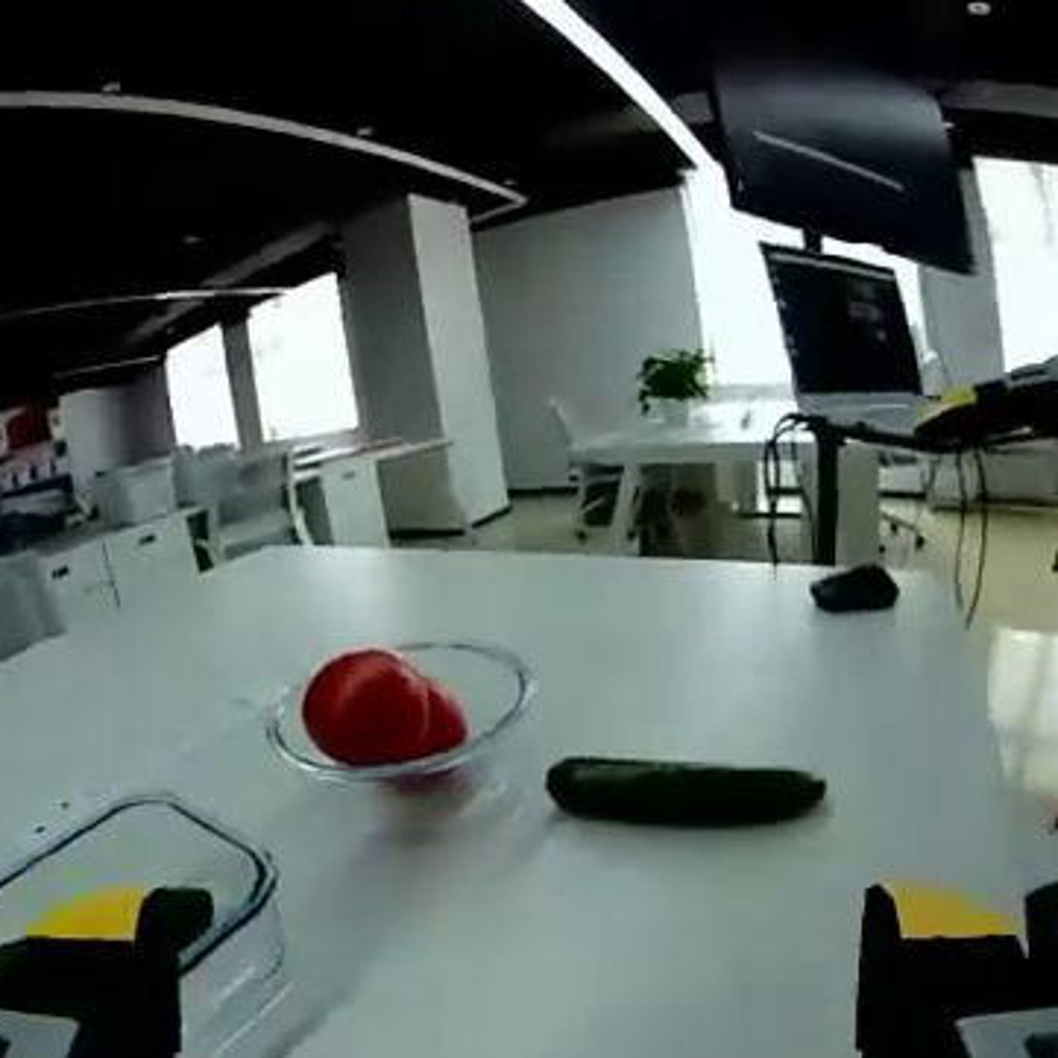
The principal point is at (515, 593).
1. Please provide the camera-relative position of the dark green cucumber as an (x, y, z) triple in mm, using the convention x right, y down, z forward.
[54, 106, 323]
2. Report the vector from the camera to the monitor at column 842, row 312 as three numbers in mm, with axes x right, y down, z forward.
[471, -407, 741]
